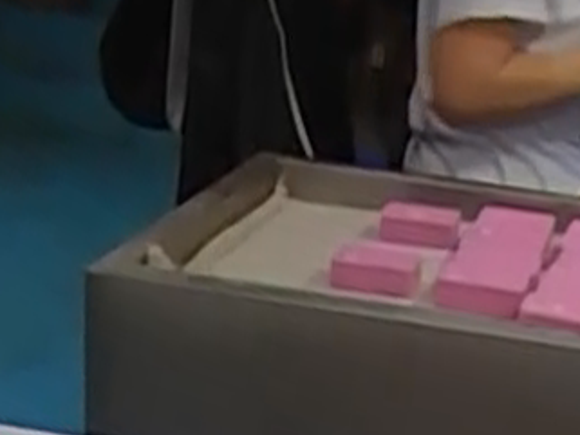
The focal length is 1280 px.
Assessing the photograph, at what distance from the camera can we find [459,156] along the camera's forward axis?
1.375 meters

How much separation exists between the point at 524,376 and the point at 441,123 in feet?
1.799

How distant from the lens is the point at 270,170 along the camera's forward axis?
126.2 cm

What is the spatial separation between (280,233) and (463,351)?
0.346 metres

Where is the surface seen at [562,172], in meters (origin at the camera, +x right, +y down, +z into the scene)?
(0.293, -0.050, 1.357)

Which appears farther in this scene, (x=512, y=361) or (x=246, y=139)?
(x=246, y=139)

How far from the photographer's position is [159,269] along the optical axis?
37.59 inches

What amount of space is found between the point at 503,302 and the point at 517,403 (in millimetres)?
125

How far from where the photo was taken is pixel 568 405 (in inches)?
33.92

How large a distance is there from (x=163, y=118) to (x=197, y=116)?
2.71 inches

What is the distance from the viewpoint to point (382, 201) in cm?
119.3

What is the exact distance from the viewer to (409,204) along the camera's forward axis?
46.05 inches

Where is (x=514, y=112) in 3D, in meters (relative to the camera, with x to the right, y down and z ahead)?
(0.230, -0.109, 1.304)

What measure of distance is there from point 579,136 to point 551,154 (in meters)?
0.038

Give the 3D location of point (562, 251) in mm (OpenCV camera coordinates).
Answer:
(237, 29, 1097)

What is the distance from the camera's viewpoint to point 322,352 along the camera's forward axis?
90.6 cm

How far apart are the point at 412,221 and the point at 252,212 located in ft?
0.500

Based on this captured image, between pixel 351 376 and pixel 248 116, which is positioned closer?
pixel 351 376

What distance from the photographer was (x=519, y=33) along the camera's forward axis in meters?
1.207

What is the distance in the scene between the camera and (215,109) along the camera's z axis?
1.323 meters

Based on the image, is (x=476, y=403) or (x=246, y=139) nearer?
(x=476, y=403)
